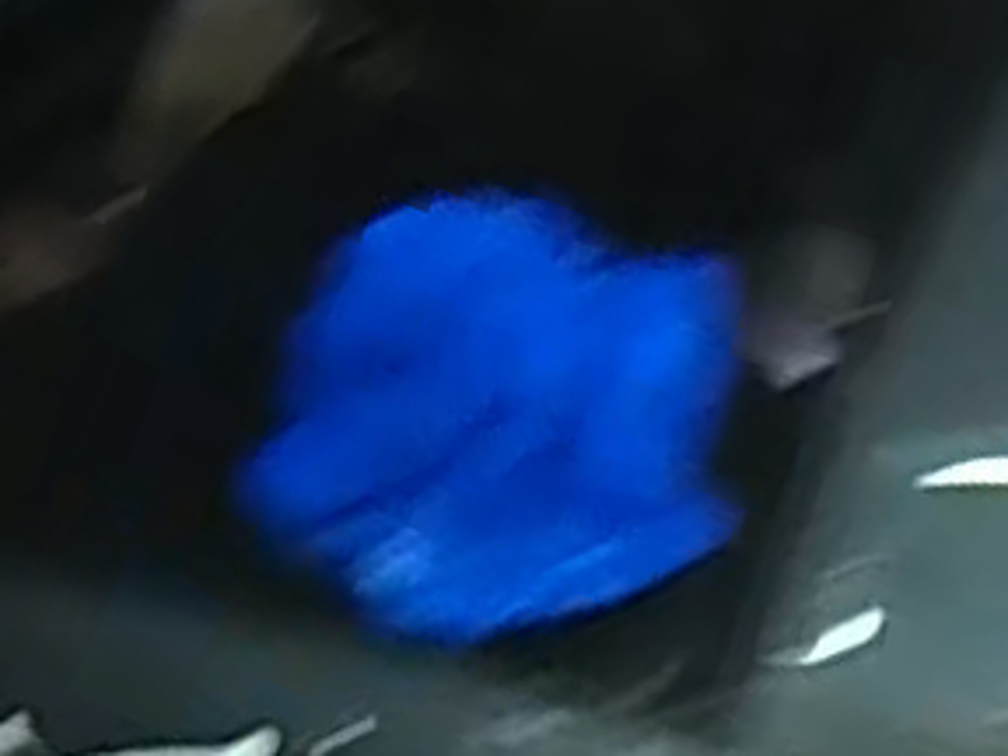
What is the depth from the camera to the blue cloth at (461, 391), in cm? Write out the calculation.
Edges: (240, 508), (737, 508)
Real span across the line of sight ≈ 15.8 cm
Apparent span = 737 − 240 = 497 px
Focal length ≈ 2120 px
Depth = focal length × real span / apparent span = 2120 × 15.8 / 497 = 67.4 cm
